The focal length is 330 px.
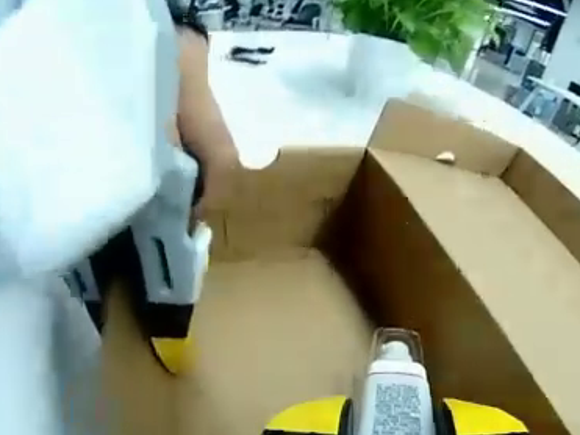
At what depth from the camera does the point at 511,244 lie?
0.554 feet

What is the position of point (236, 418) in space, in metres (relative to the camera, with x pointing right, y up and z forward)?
(-0.037, -0.111, 0.163)

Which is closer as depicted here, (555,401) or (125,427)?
(555,401)

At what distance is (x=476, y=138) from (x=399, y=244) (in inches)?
5.36

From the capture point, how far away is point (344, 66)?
2.835 feet

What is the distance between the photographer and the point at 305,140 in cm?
44.5

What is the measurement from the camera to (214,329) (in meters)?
0.211

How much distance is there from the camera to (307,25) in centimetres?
464.5

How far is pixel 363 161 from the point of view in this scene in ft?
0.757

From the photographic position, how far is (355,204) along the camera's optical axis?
0.798 ft

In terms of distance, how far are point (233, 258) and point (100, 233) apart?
0.624 feet

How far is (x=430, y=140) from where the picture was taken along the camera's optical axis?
9.35 inches

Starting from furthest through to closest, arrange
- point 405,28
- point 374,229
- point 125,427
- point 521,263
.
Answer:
1. point 405,28
2. point 374,229
3. point 521,263
4. point 125,427

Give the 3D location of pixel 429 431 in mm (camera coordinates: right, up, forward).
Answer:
(39, -65, 79)

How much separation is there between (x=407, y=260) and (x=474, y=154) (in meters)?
0.139

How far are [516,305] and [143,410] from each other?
18.5cm

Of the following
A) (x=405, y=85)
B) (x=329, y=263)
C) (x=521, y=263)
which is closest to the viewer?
(x=521, y=263)

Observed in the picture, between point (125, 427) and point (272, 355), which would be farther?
point (272, 355)

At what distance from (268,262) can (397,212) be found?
0.113 m

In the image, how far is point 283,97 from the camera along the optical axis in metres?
0.593

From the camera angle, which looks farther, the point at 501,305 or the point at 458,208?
the point at 458,208

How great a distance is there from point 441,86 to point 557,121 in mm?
3287

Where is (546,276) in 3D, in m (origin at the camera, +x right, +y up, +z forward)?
(0.150, -0.033, 0.150)
